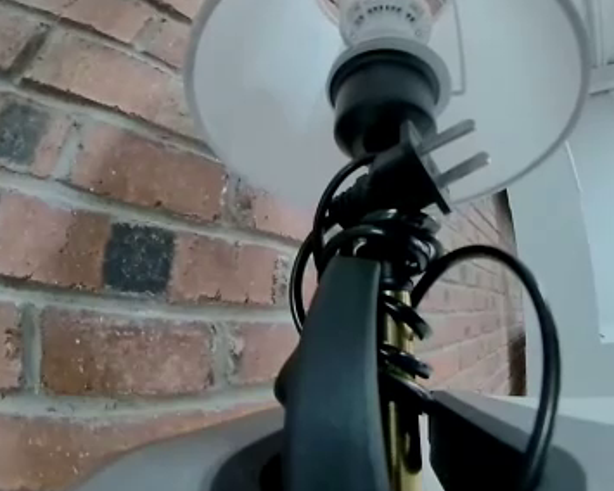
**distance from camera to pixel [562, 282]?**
Around 54.6 centimetres

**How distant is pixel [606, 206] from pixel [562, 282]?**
Around 144.5 centimetres

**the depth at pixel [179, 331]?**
Around 17.1 centimetres

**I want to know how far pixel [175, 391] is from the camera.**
Around 15.8 centimetres

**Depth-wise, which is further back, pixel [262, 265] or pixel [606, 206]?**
Pixel [606, 206]

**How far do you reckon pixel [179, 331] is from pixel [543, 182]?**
Around 105.0 centimetres

